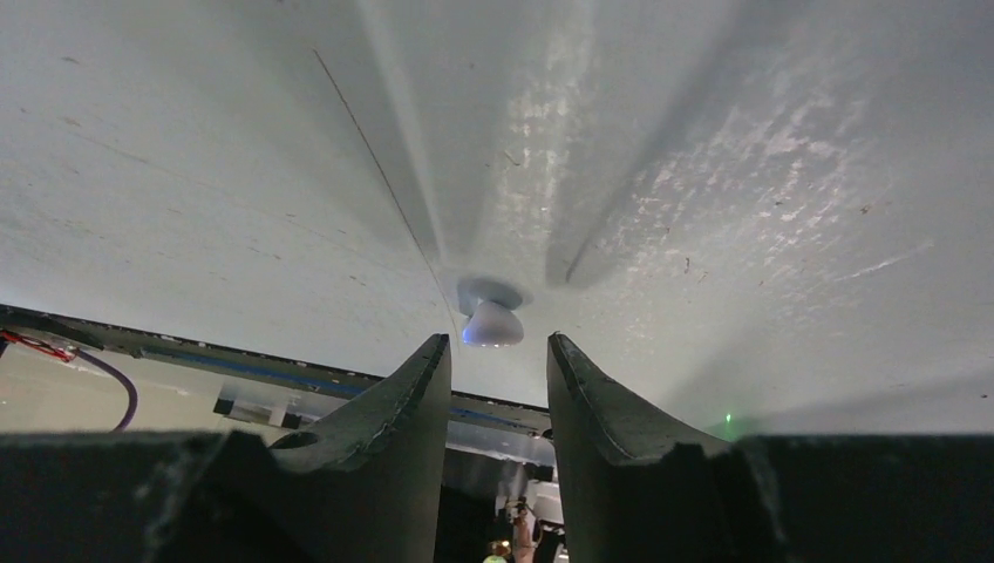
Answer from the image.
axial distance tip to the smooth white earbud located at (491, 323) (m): 0.007
